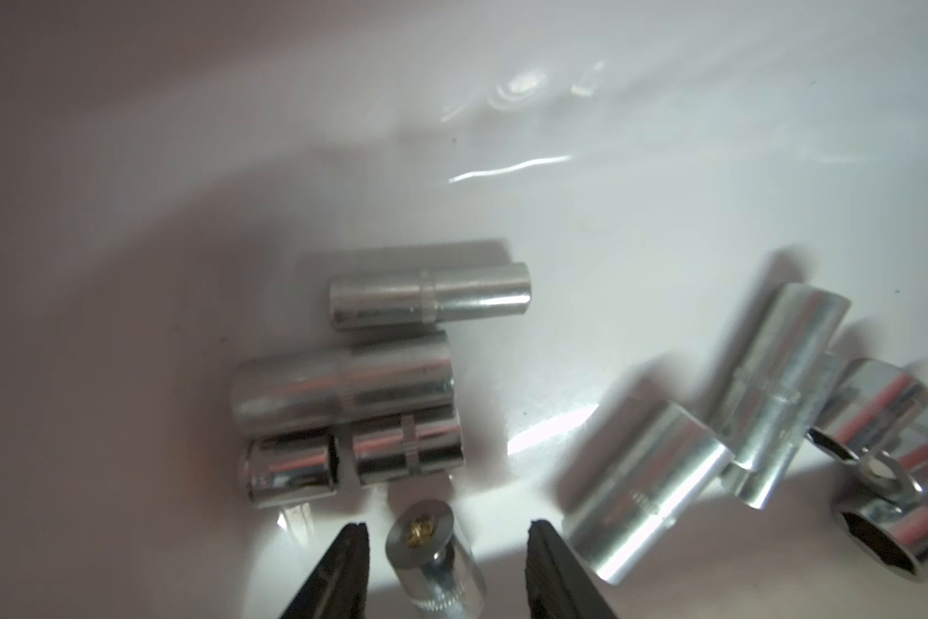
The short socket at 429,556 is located 0.2 in from the end effector's fingertips.
